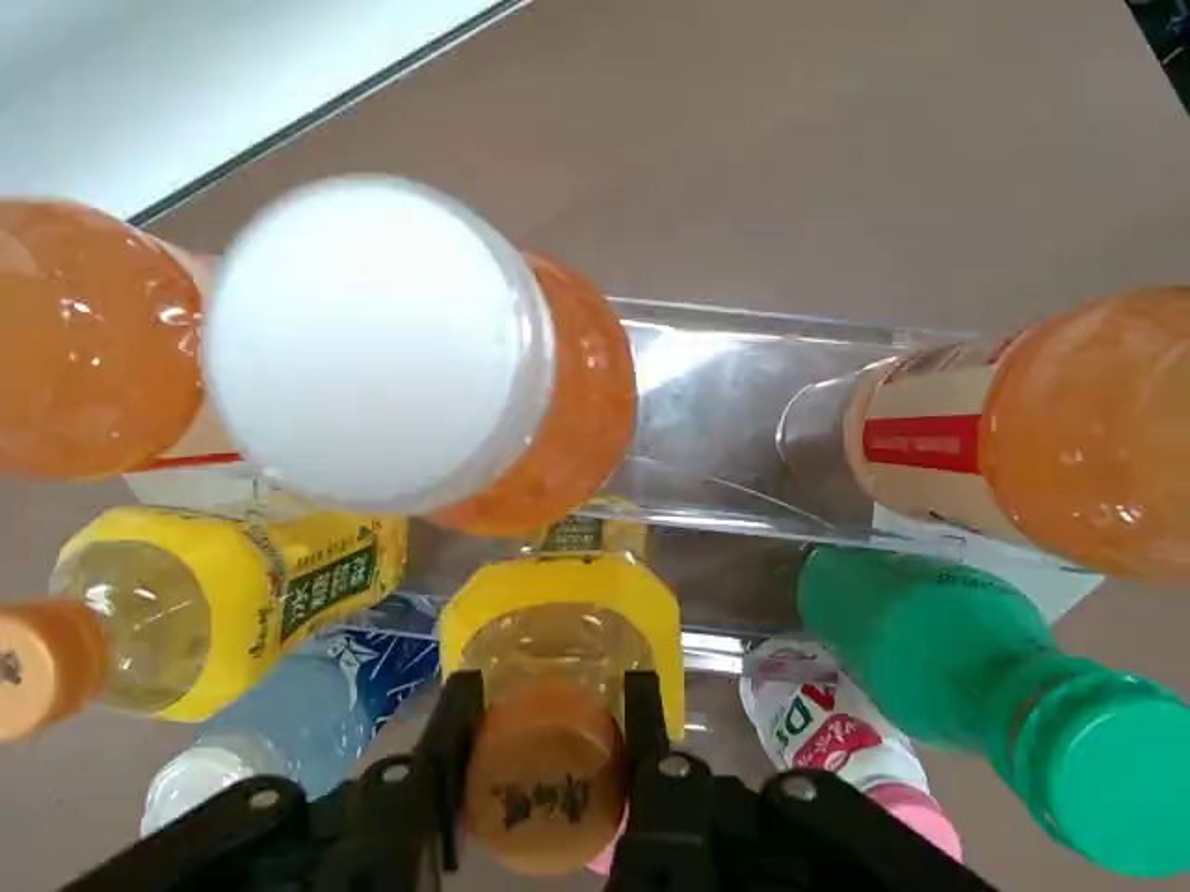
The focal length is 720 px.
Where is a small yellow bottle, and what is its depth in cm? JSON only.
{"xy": [171, 612], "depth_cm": 19.1}
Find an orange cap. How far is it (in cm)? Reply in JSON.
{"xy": [51, 642], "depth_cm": 16.1}
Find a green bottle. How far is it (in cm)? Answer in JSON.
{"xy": [952, 651], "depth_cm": 22.5}
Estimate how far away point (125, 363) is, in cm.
15.3
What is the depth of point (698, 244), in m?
0.46
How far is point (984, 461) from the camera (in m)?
0.17
